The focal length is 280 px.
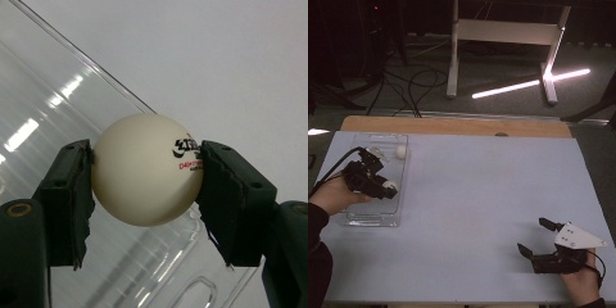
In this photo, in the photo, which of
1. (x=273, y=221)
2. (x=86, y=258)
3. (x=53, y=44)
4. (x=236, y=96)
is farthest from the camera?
(x=236, y=96)

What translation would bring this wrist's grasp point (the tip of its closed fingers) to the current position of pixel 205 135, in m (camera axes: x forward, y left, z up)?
(0.096, -0.042, 0.021)

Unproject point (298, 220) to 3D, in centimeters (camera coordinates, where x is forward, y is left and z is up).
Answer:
(7.1, -3.4, -1.6)

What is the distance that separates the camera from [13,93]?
186mm

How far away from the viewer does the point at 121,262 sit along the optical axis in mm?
180

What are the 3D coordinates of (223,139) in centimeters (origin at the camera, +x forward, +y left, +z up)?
(21.2, -5.0, 1.1)

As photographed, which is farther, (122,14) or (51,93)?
(122,14)

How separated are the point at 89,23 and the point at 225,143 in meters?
0.136

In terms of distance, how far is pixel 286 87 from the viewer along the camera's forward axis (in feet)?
0.755

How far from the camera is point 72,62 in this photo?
19.9 centimetres

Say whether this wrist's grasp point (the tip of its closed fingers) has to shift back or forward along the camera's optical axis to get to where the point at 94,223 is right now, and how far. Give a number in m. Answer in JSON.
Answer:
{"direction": "forward", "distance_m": 0.067}

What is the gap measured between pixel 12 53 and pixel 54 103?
0.050 metres

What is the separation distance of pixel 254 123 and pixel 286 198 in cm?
5.8

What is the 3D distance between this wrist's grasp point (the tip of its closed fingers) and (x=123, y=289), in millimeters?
104

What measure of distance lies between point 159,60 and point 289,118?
10.8 centimetres

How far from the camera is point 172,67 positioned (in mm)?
214

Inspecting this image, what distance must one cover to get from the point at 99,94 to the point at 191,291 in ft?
0.490

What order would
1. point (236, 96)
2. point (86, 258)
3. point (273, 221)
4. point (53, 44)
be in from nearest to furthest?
point (273, 221), point (86, 258), point (53, 44), point (236, 96)

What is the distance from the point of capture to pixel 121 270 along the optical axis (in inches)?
7.07

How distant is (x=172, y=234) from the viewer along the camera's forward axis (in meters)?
0.190

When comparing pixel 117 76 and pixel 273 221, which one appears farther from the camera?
pixel 117 76

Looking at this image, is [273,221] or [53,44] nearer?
[273,221]

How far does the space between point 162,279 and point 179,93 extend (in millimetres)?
131

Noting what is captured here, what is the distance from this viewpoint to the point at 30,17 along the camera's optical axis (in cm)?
19.9

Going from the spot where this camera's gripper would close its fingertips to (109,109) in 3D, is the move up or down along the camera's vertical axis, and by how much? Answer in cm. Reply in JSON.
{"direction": "up", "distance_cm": 3.9}

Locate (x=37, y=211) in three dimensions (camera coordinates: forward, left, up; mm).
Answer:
(67, 29, -14)

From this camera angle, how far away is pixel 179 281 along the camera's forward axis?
18.7 cm
